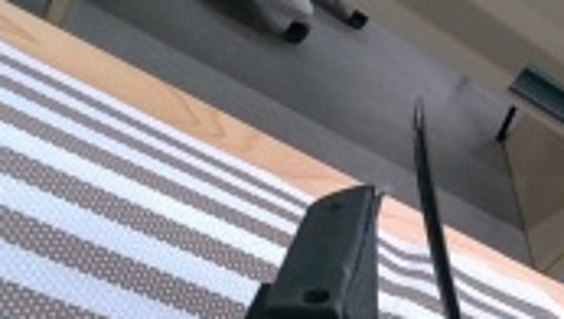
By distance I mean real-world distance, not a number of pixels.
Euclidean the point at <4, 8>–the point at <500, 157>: 1.8m
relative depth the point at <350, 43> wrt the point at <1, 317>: 1.8m
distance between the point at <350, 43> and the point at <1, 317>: 1.8m
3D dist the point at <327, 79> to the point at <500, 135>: 0.6m
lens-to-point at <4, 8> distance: 0.3m
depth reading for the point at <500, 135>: 2.0m
